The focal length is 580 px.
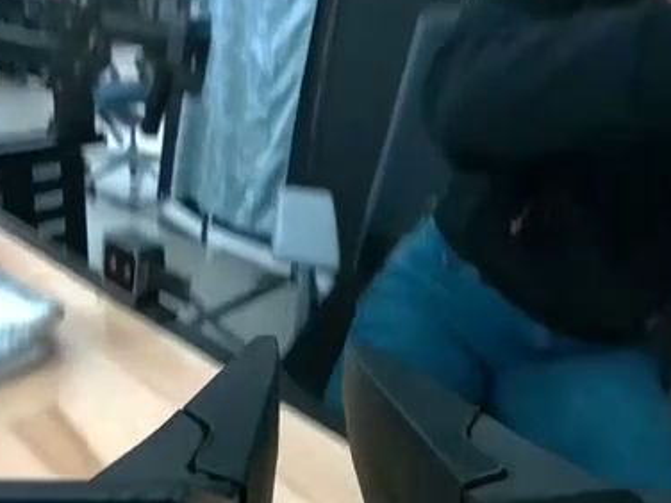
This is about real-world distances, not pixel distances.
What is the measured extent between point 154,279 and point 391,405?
361 mm

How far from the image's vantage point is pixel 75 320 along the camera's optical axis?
15.83 inches

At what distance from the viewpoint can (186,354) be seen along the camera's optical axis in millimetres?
382

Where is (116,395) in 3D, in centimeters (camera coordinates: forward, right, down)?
(33.6, -13.3, 8.8)

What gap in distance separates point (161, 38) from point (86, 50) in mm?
105

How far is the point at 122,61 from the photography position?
0.778 m

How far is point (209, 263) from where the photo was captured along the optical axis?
183.1 cm

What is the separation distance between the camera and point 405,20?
1495 mm

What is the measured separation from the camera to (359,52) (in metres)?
1.579

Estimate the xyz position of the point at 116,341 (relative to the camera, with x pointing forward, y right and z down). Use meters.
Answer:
(0.384, -0.152, 0.062)

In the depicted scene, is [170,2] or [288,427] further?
[170,2]

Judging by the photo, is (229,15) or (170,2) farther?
(229,15)

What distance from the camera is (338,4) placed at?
158.1 centimetres

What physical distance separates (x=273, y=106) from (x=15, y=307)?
1499 millimetres

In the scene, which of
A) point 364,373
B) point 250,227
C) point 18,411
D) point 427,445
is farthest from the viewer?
point 250,227

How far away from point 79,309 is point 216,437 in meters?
0.394

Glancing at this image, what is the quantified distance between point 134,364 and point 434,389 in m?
0.321

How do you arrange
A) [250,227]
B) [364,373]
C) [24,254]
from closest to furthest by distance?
[364,373]
[24,254]
[250,227]

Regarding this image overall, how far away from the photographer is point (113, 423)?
1.027ft

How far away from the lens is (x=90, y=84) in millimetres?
771

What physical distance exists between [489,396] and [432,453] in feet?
1.984

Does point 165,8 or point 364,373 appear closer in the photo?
point 364,373

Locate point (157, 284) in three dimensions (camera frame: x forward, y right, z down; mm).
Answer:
(411, -131, 24)
